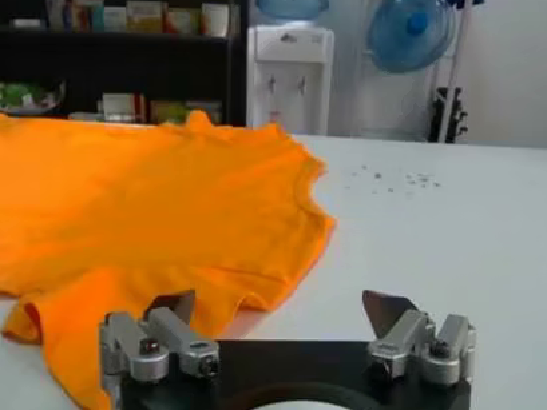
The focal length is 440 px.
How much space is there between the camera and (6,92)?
1792 millimetres

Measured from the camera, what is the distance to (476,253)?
0.40 meters

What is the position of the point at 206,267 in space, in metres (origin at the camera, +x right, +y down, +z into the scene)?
(-0.054, 0.050, 0.353)

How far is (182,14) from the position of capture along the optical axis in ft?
5.71

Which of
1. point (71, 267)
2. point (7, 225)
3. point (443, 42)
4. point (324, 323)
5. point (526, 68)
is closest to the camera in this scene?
point (324, 323)

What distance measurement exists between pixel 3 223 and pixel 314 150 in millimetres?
399

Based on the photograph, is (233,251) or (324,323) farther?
(233,251)

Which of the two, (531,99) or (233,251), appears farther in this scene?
(531,99)

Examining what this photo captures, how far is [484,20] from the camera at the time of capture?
176.0 centimetres

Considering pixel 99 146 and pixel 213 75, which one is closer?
pixel 99 146

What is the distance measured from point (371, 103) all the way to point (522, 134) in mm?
685

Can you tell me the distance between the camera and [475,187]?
0.53 meters

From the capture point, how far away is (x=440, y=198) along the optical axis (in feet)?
1.64

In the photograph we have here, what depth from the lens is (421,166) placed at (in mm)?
584

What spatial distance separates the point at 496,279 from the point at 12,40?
7.290 feet

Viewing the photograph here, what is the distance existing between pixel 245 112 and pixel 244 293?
1.41 metres

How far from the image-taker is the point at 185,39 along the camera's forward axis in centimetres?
161.3

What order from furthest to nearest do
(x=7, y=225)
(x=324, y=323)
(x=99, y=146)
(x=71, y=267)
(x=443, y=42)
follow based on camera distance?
(x=443, y=42), (x=99, y=146), (x=7, y=225), (x=71, y=267), (x=324, y=323)

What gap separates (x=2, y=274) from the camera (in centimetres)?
33.4

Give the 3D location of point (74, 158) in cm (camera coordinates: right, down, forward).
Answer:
(-26.3, -6.2, 56.6)

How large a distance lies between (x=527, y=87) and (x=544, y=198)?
1627 millimetres

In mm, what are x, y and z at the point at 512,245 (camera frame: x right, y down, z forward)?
(221, 37, 412)

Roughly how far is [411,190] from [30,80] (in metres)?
2.05
